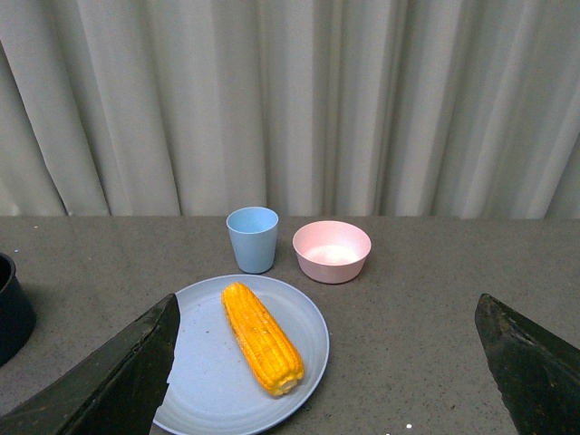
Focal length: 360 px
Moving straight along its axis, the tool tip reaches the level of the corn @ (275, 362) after 17 cm.
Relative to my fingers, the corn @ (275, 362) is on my left.
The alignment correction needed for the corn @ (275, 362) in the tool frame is 2 cm to the left and 23 cm down.
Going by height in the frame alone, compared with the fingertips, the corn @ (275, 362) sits lower.
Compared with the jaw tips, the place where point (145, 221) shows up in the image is higher.
